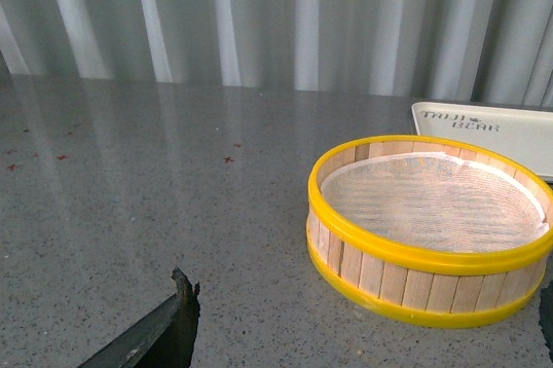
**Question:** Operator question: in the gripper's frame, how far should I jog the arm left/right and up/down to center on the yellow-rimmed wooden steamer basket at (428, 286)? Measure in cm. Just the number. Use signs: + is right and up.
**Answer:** [6.0, -11.4]

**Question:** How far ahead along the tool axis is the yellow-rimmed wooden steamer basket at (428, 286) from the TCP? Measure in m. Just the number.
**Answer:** 0.143

